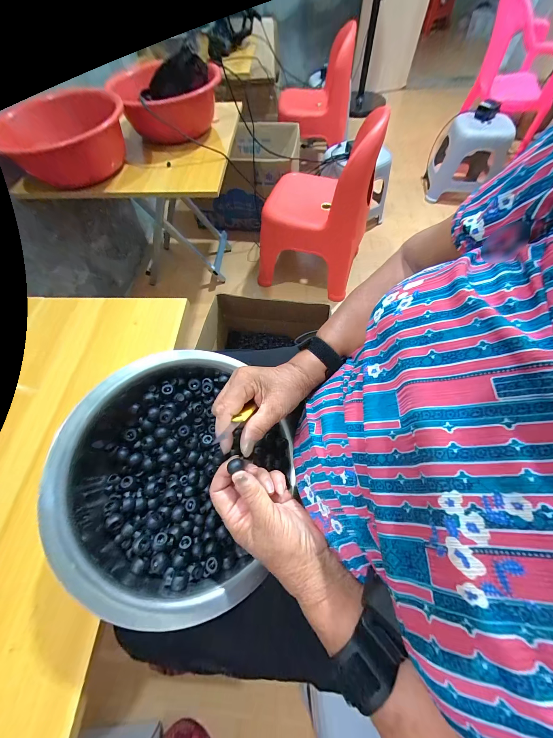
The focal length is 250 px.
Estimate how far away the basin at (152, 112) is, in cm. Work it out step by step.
Endpoints: (105, 84), (219, 84)
True size ≈ 32.9 cm
Size in pixels = 219 - 105 = 114 px
Depth = focal length · true size / size in pixels = 250 · 32.9 / 114 = 72.1 cm
